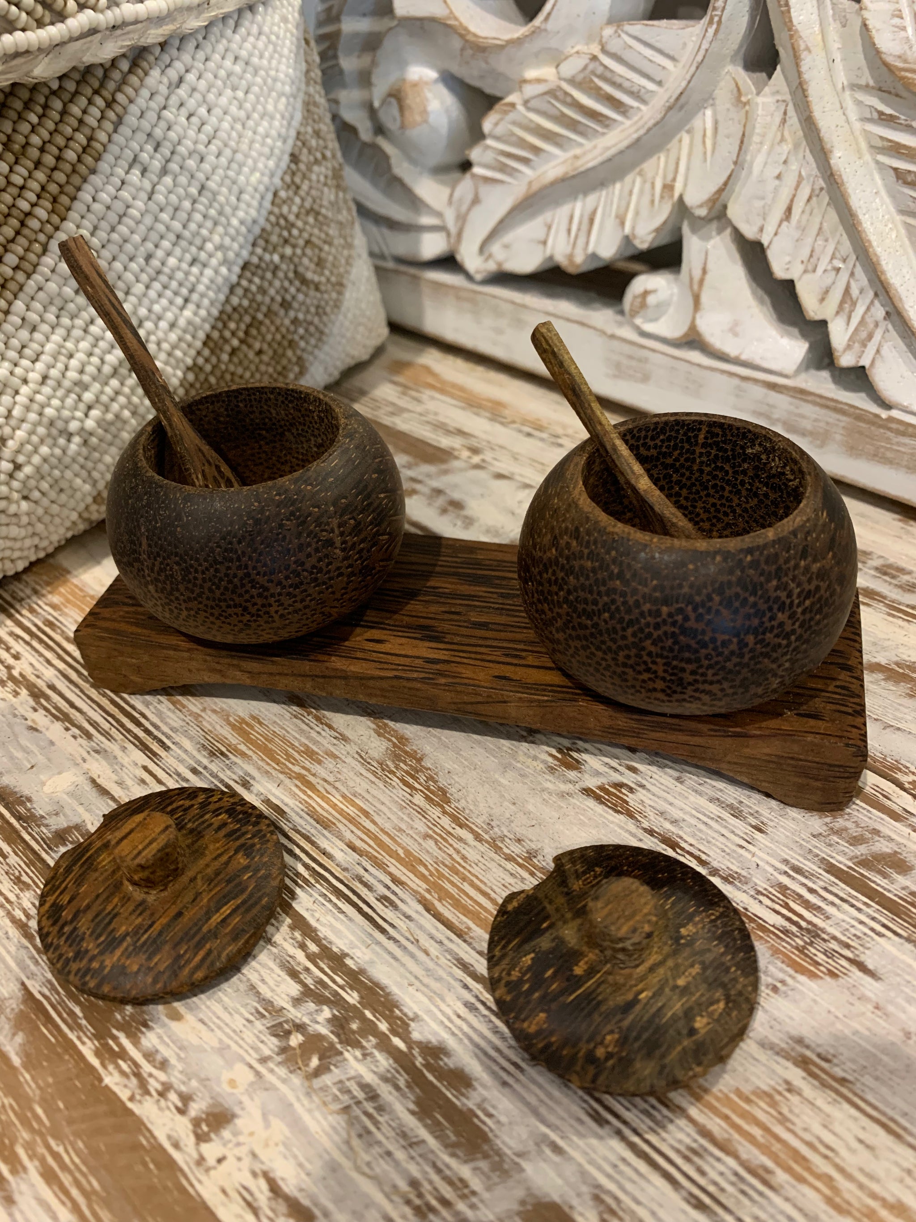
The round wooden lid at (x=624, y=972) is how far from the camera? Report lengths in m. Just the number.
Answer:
0.293
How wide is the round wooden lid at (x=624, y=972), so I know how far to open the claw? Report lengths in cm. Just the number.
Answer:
5.9
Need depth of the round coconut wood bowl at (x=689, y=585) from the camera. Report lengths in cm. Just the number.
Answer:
30.5
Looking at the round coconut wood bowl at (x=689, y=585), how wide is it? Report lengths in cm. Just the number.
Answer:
7.9
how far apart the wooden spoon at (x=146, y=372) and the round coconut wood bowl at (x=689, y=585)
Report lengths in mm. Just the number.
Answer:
158
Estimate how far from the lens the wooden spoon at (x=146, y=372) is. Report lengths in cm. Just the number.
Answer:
36.0
